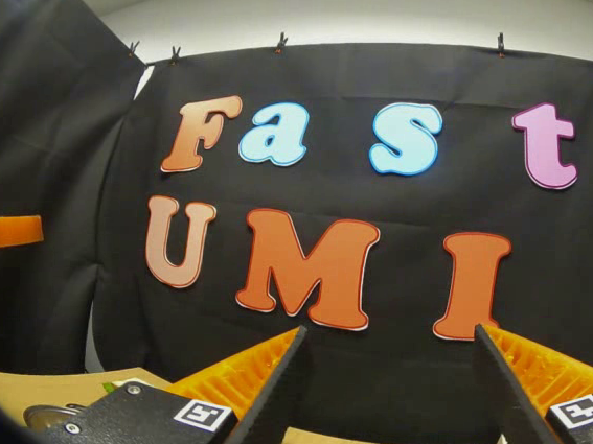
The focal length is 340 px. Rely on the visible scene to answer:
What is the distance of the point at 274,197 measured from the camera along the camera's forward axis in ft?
2.563

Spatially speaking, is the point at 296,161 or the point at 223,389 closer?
the point at 223,389

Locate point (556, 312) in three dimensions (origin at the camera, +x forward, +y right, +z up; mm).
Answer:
(517, 499, -218)

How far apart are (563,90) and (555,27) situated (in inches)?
40.72

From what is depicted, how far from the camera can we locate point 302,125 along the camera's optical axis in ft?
2.562

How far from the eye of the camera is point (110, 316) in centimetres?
95.3

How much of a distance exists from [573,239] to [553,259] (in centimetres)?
6.5

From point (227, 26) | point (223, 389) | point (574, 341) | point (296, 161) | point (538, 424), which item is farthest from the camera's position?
point (227, 26)

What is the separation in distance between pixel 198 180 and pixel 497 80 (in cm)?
79.5

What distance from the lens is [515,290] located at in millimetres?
556

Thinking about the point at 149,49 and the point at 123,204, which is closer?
the point at 123,204

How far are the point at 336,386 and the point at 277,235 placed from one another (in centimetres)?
39.7

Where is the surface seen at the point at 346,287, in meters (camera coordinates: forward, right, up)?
(0.681, 0.098, -0.151)

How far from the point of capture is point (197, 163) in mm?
911

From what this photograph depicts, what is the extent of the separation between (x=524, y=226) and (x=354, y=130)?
16.87 inches

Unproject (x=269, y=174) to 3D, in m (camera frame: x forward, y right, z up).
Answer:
(0.801, -0.066, 0.124)

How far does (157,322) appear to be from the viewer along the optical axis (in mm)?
908

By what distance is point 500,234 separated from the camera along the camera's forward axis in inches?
22.77

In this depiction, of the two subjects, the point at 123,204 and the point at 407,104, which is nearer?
the point at 407,104

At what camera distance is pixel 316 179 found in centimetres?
74.2

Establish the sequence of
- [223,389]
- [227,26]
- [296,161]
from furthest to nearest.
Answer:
[227,26]
[296,161]
[223,389]

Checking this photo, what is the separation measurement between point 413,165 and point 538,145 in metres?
0.273

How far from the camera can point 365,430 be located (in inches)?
25.16
